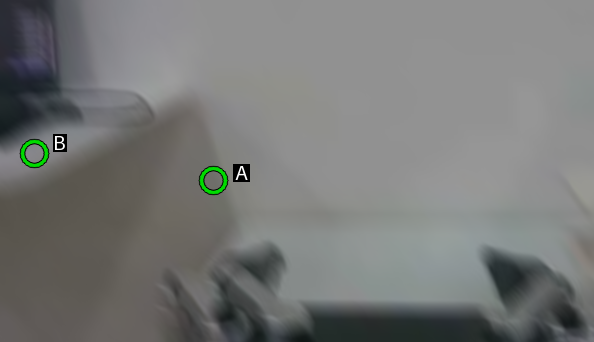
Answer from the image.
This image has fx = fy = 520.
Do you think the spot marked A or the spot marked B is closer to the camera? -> the spot marked B
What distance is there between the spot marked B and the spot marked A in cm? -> 33.2 cm
